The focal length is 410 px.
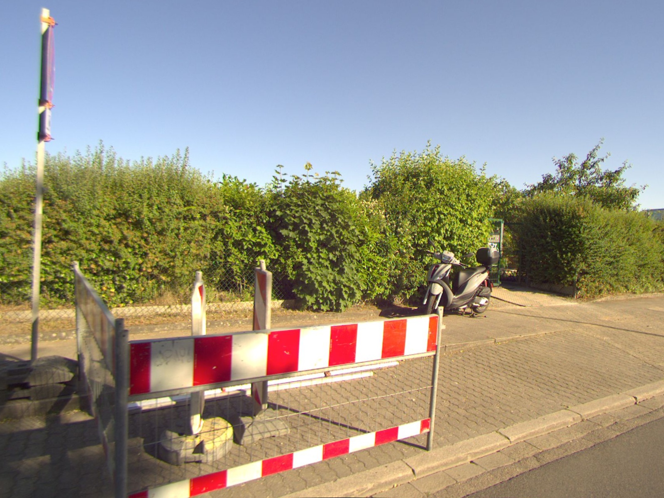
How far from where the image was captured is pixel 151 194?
571 centimetres

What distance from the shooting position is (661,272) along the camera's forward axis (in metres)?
12.9

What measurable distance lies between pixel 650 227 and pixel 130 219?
1438 cm

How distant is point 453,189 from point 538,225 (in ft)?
15.8

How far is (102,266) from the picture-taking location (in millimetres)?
5610

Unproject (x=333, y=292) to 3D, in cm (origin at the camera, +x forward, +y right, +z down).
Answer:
(693, 3, 71)

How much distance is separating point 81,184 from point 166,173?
1.04 metres

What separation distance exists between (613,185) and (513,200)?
333cm

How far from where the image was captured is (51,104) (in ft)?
11.3

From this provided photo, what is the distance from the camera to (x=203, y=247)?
617cm

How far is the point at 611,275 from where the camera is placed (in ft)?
36.7

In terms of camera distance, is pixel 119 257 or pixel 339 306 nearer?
pixel 119 257

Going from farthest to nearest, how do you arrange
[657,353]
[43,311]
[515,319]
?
1. [515,319]
2. [657,353]
3. [43,311]

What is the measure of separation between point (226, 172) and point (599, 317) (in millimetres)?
7561

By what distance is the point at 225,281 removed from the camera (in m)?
7.39

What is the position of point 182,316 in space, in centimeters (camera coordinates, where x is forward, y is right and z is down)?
(590, -212, 93)

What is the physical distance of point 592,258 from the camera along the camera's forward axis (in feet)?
35.4

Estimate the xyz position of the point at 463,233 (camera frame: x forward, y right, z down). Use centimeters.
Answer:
(819, 267, -31)

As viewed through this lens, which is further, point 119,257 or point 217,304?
point 217,304

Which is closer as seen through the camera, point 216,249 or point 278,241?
point 216,249

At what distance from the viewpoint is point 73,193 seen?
527cm

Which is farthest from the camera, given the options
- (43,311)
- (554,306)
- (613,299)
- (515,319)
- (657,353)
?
(613,299)

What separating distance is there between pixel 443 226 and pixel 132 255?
548 cm
